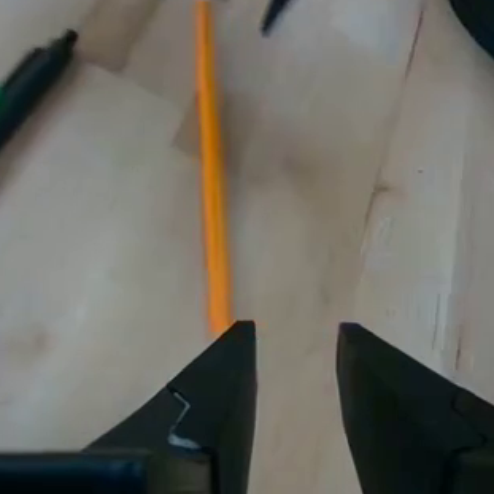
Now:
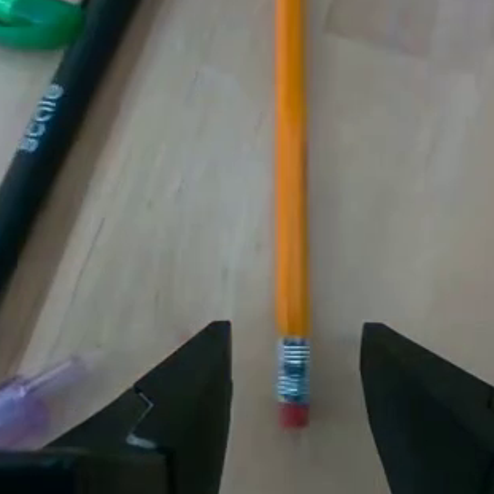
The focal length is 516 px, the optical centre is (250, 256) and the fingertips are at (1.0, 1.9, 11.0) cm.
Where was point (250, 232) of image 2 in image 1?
[107, 269]
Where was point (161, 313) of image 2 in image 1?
[23, 317]
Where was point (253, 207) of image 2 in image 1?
[109, 253]
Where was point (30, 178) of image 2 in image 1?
out of view
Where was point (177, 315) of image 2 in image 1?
[35, 320]
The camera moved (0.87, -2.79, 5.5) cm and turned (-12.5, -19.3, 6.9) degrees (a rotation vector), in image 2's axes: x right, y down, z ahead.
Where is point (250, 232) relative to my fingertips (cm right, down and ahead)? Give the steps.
In image 1: (107, 269)
Lens distortion: small
Without the rotation = (107, 269) rotated by (12.5, 19.3, -6.9) degrees = (280, 162)
Parallax in y = 162 − 232 = -70 px
Pixels from centre = 162 − 256 = -94 px
Depth = (focal length × move down − pixels from centre × move ahead) ÷ parallax = (516 × (-2.79) − (-94) × 5.5) ÷ (-70) = (-1439.64 − (-517)) ÷ (-70) = -922.64 ÷ (-70) = 13.2 cm
Right of the camera = (x − centre x) × depth ÷ focal length = (250 − 250) × 13.2 ÷ 516 = 0.0 cm
Down from the camera = (y − centre y) × depth ÷ focal length = (232 − 256) × 13.2 ÷ 516 = -0.6 cm
Offset = (right, down, depth) − fingertips = (0.0, -0.6, 13.2) − (1.0, 1.9, 11.0) = (-1.0, -2.5, 2.2) cm
If I closed now, would that point be between the fingertips? no
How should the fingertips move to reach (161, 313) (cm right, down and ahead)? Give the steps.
In image 1: (23, 317)
Lens distortion: small
Without the rotation = (23, 317) rotated by (12.5, 19.3, -6.9) degrees = (212, 217)
Parallax in y = 217 − 313 = -96 px
Pixels from centre = 217 − 256 = -39 px
Depth = (focal length × move down − pixels from centre × move ahead) ÷ parallax = (516 × (-2.79) − (-39) × 5.5) ÷ (-96) = (-1439.64 − (-214.5)) ÷ (-96) = -1225.14 ÷ (-96) = 12.8 cm
Right of the camera = (x − centre x) × depth ÷ focal length = (161 − 250) × 12.8 ÷ 516 = -2.2 cm
Down from the camera = (y − centre y) × depth ÷ focal length = (313 − 256) × 12.8 ÷ 516 = 1.4 cm
Offset = (right, down, depth) − fingertips = (-2.2, 1.4, 12.8) − (1.0, 1.9, 11.0) = (-3.2, -0.5, 1.8) cm
If I closed now, would that point be between the fingertips? no
